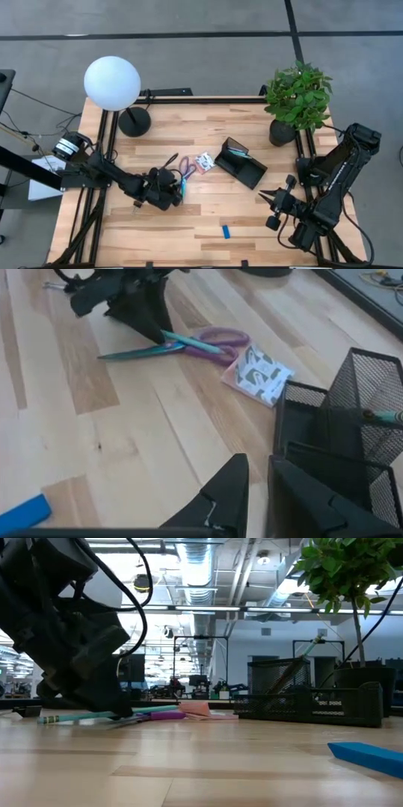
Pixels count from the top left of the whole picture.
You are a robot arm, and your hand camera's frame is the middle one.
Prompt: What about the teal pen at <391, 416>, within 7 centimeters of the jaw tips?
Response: no

